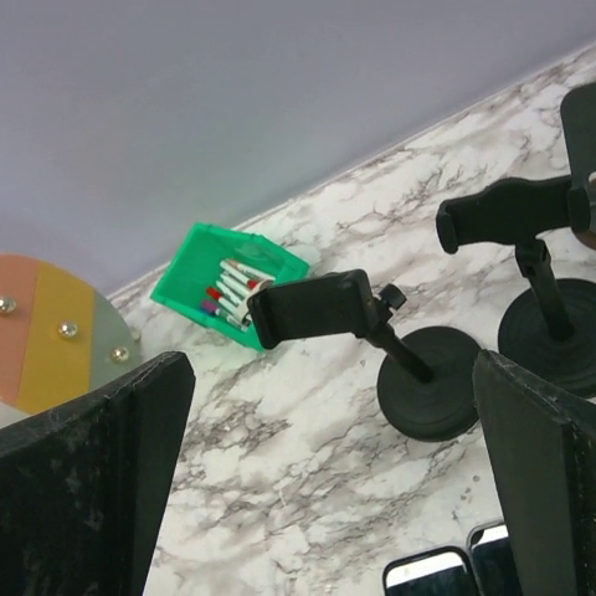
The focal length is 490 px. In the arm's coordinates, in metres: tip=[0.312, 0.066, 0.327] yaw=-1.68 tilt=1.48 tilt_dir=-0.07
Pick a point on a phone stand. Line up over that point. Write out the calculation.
Phone stand: at (424, 388)
Where the gripper would land: (539, 524)
Offset right in the picture ≈ -0.072 m
Offset up in the picture ≈ 0.121 m
Picture right, in the arm's axes = (cos(yaw), sin(yaw)) = (cos(-1.68), sin(-1.68)) = (-0.109, -0.994)
Picture up, in the arm's axes = (-sin(yaw), cos(yaw)) = (0.994, -0.109)
Move = offset right * picture right + offset up * picture up = -0.072 * (-0.109, -0.994) + 0.121 * (0.994, -0.109) = (0.128, 0.058) m
Goal = tip + move = (0.312, 0.066) + (0.128, 0.058) = (0.440, 0.124) m
Length of the move = sqrt(0.128^2 + 0.058^2) = 0.141 m
Lined up to begin with (within 0.02 m)? 0.141 >= 0.02, so no
